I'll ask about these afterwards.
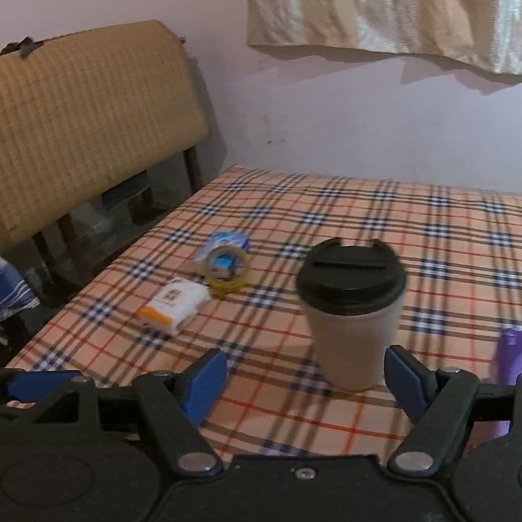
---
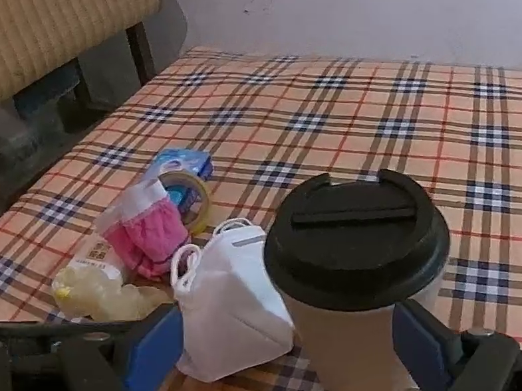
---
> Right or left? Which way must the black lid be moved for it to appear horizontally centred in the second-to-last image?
left
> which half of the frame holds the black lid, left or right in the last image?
right
